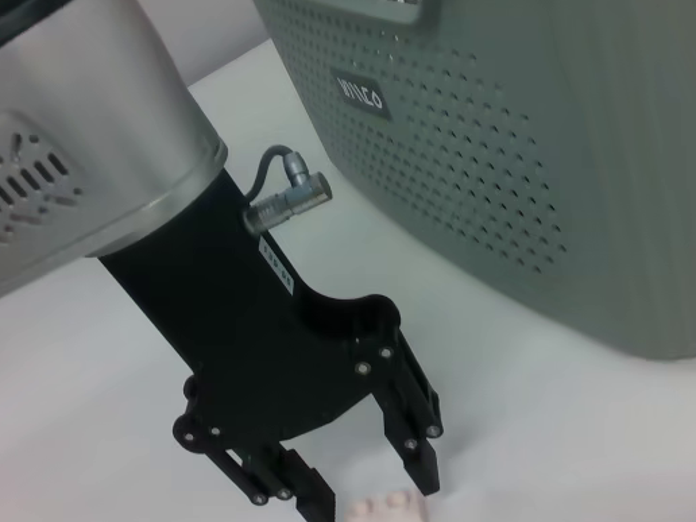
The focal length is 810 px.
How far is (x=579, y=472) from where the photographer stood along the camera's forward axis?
31.7 centimetres

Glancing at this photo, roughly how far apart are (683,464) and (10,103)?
0.842 feet

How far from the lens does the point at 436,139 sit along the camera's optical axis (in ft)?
1.163

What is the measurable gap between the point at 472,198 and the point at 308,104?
0.613 feet

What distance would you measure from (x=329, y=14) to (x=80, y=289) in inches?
12.23

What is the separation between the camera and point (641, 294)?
12.32 inches

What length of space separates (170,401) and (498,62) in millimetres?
267

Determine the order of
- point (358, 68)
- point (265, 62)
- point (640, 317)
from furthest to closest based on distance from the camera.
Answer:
point (265, 62), point (358, 68), point (640, 317)

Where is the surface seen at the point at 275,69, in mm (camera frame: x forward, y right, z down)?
(767, -68, -180)

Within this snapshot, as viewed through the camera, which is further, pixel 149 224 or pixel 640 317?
pixel 640 317

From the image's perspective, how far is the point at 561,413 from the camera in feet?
1.122

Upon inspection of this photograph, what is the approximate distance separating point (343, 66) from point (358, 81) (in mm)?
13

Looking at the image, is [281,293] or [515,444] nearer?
[281,293]

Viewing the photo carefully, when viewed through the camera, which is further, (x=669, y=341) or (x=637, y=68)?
(x=669, y=341)

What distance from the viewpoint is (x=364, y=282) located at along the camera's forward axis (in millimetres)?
462

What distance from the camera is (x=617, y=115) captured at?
0.851 ft

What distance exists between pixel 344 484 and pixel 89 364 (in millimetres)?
220

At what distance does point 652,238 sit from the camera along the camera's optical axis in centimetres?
29.1

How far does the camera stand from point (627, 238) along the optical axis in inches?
11.58

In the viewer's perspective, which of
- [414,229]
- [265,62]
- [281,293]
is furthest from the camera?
[265,62]

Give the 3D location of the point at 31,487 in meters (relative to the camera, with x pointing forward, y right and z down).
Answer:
(0.435, -0.168, 0.121)

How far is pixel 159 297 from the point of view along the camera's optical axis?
0.790 feet

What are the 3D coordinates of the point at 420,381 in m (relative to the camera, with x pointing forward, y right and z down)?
(0.299, 0.026, 0.044)
